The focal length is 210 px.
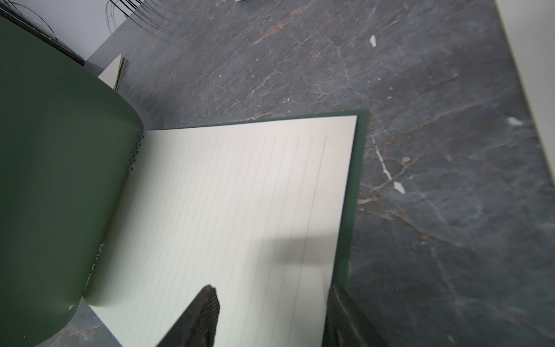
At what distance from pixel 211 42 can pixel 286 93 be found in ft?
0.49

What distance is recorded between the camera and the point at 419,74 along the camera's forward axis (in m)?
0.11

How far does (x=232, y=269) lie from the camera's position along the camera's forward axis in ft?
0.44

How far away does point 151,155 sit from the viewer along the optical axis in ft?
0.78

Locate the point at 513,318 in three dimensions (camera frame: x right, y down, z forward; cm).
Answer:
(8.0, 4.6, 7.4)

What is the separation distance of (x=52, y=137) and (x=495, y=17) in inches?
11.39

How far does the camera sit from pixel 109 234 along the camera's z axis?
230mm

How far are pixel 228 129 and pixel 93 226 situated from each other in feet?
0.53

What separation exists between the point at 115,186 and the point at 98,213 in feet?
0.10

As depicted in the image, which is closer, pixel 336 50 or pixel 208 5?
pixel 336 50

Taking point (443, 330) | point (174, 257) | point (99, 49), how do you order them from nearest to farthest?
point (443, 330), point (174, 257), point (99, 49)

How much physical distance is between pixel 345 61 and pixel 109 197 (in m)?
0.25

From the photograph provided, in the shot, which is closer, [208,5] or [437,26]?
[437,26]

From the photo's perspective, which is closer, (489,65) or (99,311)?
(489,65)

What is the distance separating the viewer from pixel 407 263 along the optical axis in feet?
0.30

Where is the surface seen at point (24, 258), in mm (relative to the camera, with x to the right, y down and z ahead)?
(-192, 60, 155)

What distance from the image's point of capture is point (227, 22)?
243 mm

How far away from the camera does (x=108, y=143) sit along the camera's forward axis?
0.20m

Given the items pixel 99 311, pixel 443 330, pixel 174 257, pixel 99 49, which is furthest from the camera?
pixel 99 49

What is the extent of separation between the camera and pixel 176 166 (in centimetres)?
20.2

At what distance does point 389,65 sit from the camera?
0.12 m

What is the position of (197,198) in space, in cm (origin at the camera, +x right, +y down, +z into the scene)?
(-6.5, 1.9, 17.1)

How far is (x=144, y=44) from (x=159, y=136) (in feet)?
0.83
